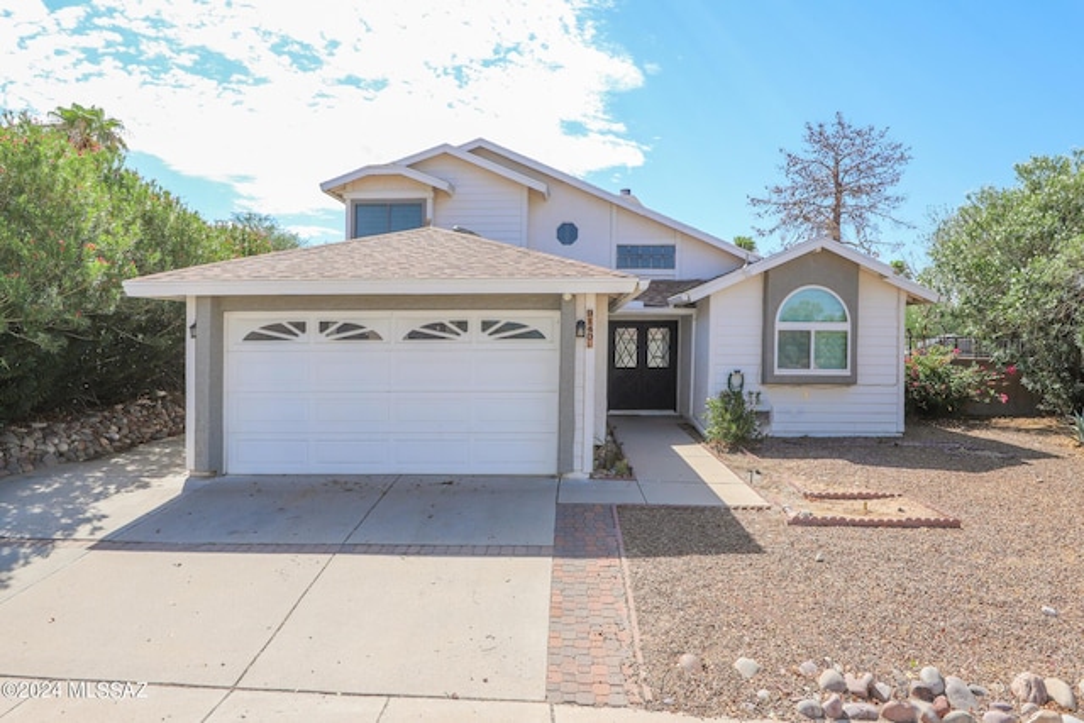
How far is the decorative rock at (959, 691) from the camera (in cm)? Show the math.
Edges: (947, 676), (971, 710)
Real span: about 22.3 cm
Span in the image = sqrt((971 - 947)^2 + (710 - 676)^2) = 42 px
Focal length: about 630 px
Depth = focal length * real span / span in the image = 630 * 22.3 / 42 = 334.5 cm
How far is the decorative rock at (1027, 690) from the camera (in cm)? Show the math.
Edges: (1010, 688), (1046, 688)
Real span: about 20.0 cm
Span in the image = 1046 - 1010 = 36 px
Depth = focal length * real span / span in the image = 630 * 20.0 / 36 = 350.0 cm
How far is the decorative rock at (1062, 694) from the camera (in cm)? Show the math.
Edges: (1044, 679), (1077, 706)
Real span: about 23.2 cm
Span in the image = sqrt((1077 - 1044)^2 + (706 - 679)^2) = 43 px
Depth = focal length * real span / span in the image = 630 * 23.2 / 43 = 339.9 cm
